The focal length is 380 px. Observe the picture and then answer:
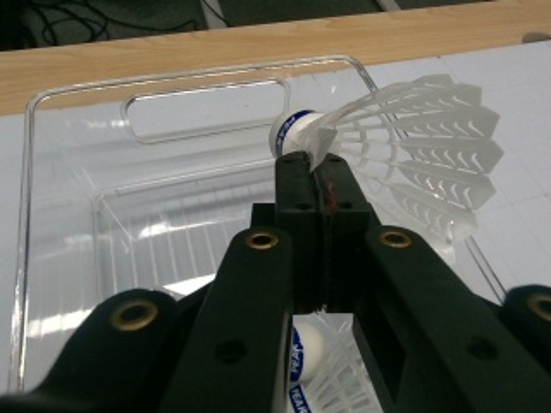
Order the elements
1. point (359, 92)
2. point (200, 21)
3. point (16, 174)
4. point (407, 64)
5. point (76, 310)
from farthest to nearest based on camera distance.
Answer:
point (200, 21) → point (407, 64) → point (359, 92) → point (16, 174) → point (76, 310)

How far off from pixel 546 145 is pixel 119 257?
310 millimetres

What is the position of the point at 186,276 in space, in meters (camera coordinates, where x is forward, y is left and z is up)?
(0.205, 0.048, -0.038)

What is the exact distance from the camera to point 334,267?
0.088 m

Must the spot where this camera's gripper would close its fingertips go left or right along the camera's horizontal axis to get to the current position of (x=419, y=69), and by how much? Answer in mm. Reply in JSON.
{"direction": "right", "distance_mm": 114}

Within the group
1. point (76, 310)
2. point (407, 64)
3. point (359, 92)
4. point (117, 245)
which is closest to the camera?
point (76, 310)

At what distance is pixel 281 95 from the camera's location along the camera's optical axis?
0.932 feet

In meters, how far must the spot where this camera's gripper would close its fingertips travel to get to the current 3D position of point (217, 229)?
0.122

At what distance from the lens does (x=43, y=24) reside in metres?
1.342

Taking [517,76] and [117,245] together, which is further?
[517,76]

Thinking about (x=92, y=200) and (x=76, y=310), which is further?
(x=92, y=200)

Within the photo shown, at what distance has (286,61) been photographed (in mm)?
309

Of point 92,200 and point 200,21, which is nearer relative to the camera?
point 92,200

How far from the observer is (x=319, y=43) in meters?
0.350

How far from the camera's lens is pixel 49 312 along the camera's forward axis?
0.190 meters

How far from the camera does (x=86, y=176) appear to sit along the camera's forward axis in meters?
0.234

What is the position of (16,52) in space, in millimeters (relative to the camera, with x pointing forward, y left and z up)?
(317, 216, 129)

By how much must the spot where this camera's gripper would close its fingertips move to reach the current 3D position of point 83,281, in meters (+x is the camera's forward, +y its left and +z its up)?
(0.092, 0.109, -0.044)

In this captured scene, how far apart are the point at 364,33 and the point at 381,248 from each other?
0.346 metres

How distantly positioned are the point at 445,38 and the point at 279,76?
0.195 m

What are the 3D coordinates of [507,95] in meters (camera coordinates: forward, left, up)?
(0.303, -0.193, 0.093)

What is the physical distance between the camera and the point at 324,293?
0.299 feet

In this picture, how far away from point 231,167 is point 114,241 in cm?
8.3

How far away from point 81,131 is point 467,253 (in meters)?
0.261

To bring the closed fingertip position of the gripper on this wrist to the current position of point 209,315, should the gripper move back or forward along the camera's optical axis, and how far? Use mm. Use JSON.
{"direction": "back", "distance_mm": 49}

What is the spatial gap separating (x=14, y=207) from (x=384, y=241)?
0.226 meters

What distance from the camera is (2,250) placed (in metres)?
0.207
